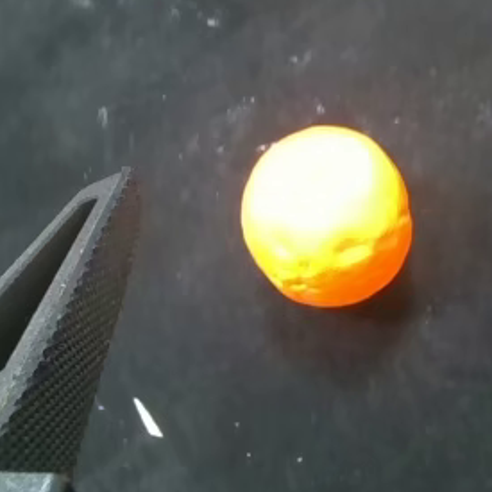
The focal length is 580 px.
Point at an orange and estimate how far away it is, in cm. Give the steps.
Position in the image: (324, 213)
Edge pixels: (277, 142), (376, 290)
Size in the image = sqrt((376 - 277)**2 + (290 - 142)**2) = 178 px
Physical size ~ 7.3 cm
Depth = focal length * physical size / size in the image = 580 * 7.3 / 178 = 23.8 cm
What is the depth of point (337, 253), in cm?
21.9
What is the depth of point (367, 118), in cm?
30.7
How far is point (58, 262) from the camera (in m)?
0.100
